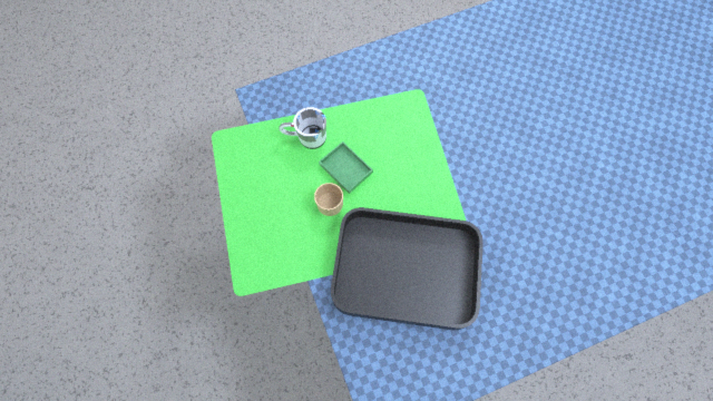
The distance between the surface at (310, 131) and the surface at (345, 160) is 12 centimetres.
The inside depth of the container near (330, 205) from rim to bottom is 5 centimetres.
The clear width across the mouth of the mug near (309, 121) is 6 centimetres.
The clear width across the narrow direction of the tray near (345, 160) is 7 centimetres.
